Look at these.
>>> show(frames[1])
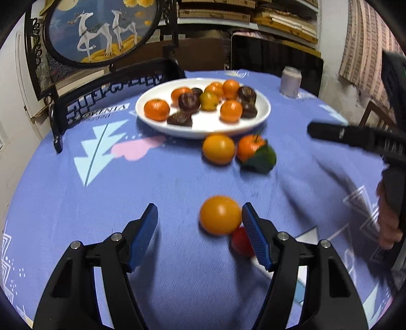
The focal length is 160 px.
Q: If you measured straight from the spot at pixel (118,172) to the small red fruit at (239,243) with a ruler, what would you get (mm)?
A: 170 mm
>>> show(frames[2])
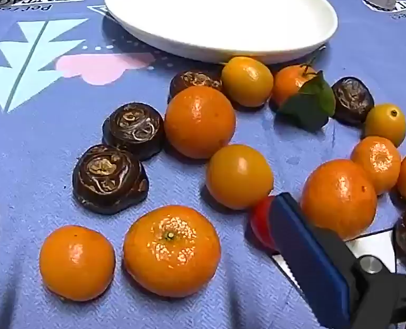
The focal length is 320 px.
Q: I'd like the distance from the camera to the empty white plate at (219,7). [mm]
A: 352 mm
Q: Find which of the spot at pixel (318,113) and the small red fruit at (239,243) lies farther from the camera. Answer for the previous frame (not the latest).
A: the spot at pixel (318,113)
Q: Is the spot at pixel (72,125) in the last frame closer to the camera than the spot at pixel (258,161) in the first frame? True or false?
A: false
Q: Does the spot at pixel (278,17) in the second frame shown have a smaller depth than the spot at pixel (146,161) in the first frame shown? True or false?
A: false
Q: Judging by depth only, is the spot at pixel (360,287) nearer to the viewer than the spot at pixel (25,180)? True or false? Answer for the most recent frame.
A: true
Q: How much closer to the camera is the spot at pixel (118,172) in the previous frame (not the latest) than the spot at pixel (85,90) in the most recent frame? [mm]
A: 56 mm
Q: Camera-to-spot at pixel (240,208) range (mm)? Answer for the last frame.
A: 177 mm
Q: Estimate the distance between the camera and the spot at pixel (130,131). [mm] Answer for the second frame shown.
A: 195 mm
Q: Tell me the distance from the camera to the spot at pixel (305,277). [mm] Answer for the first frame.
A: 96 mm
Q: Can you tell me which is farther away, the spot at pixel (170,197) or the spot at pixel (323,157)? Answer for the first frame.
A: the spot at pixel (323,157)
